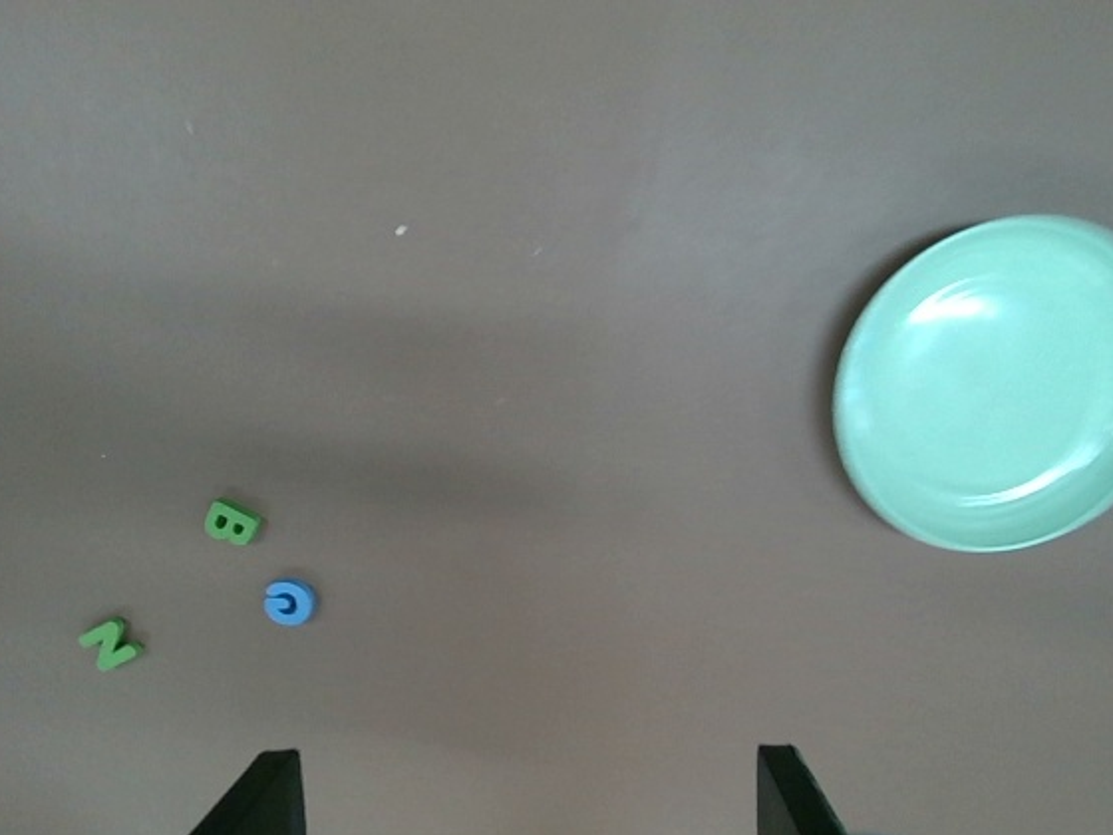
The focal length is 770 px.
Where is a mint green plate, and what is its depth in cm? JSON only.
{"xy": [1010, 376], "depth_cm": 46.7}
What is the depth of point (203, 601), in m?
0.520
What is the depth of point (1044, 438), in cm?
47.5
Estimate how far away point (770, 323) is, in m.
0.465
